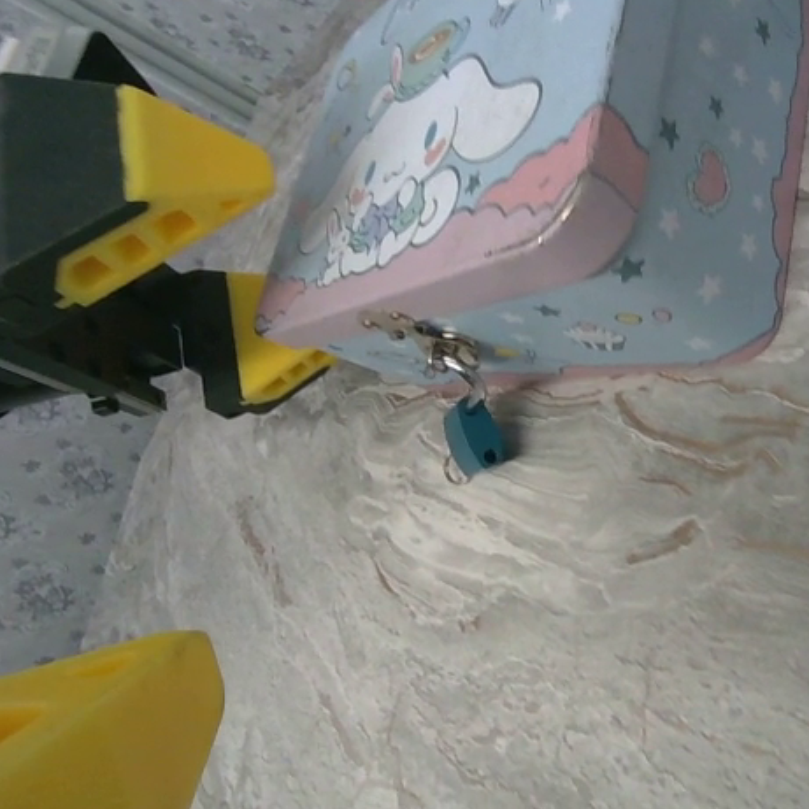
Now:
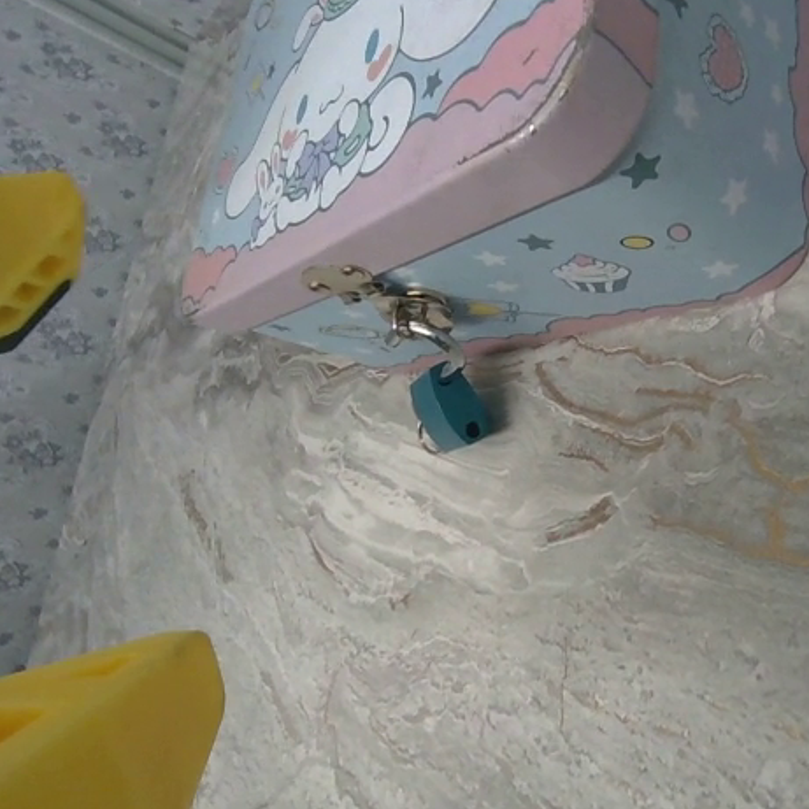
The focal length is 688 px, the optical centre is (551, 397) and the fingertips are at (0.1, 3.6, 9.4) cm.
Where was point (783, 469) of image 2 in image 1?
out of view
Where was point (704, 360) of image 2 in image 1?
[790, 389]
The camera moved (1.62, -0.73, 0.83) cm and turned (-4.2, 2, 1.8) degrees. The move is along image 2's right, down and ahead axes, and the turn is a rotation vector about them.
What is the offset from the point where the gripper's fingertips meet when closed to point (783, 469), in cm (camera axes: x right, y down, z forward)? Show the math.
In image 1: out of view, so can't triangulate
Depth by eye ≈ 13.7 cm
Right of the camera = (x - centre x) × depth / focal length = (783 - 551) × 13.7 / 688 = 4.6 cm
Down from the camera = (y - centre y) × depth / focal length = (469 - 397) × 13.7 / 688 = 1.4 cm
From the fingertips = (right, down, depth) - fingertips = (4.6, 1.4, 13.7) - (0.1, 3.6, 9.4) = (4.5, -2.2, 4.3) cm
Between the fingers? no
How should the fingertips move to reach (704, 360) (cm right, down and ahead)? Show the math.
In image 1: (790, 389)
Lens distortion: small
Corrected for the turn = (790, 389) rotated by (4.2, -2, -1.8) degrees = (763, 332)
Shift in x = 763 - 704 = 59 px
Pixels from centre = 763 - 551 = 212 px
Depth = (focal length × move right - pixels from centre × move ahead) / shift = (688 × 1.62 - 212 × 0.83) / 59 = (1114.56 - 175.96) / 59 = 938.6 / 59 = 15.9 cm
Right of the camera = (x - centre x) × depth / focal length = (704 - 551) × 15.9 / 688 = 3.5 cm
Down from the camera = (y - centre y) × depth / focal length = (360 - 397) × 15.9 / 688 = -0.9 cm
From the fingertips = (right, down, depth) - fingertips = (3.5, -0.9, 15.9) - (0.1, 3.6, 9.4) = (3.4, -4.5, 6.5) cm
Between the fingers? no
